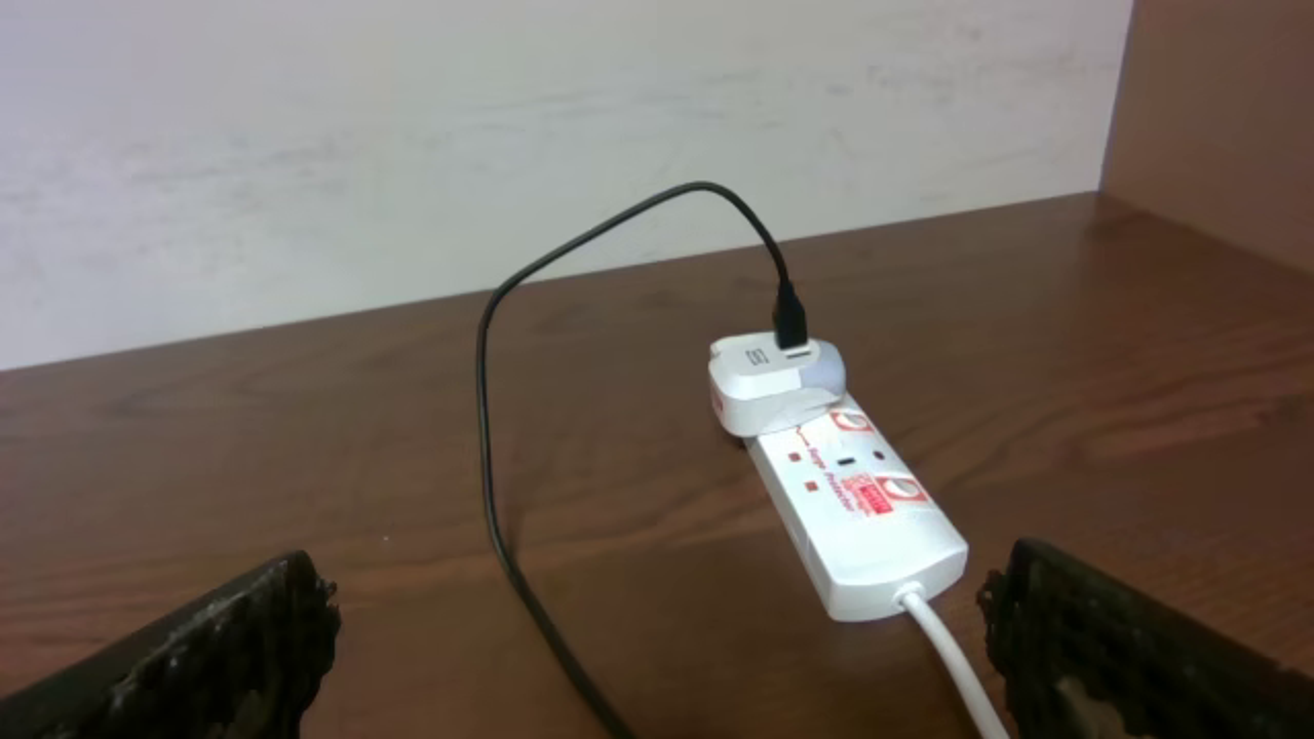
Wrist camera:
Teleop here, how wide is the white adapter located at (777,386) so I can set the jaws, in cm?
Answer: About 6.9 centimetres.
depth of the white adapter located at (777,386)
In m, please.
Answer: It's roughly 0.342 metres from the lens.
